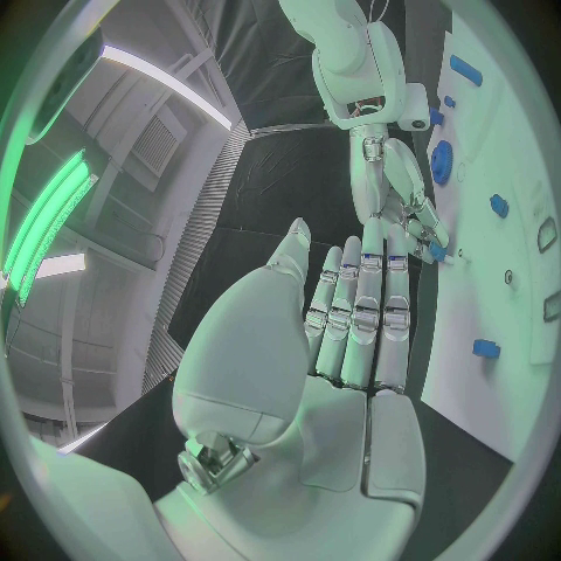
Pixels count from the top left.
Estimate how far from the lens point (231, 230) is.
a) 100.7cm
b) 46.8cm
c) 68.7cm
=> a
Would point (270, 233) be farther from the viewpoint than point (153, 376)?
a) Yes
b) No
=> b
How much distance lies between point (354, 222) and point (159, 199), point to point?
a) 395.1cm
b) 772.8cm
c) 202.0cm
=> c
Which is the far one, point (159, 199) or point (191, 324)?
a) point (191, 324)
b) point (159, 199)
=> b
nearer the camera? point (354, 222) or point (150, 292)
a) point (150, 292)
b) point (354, 222)
=> b
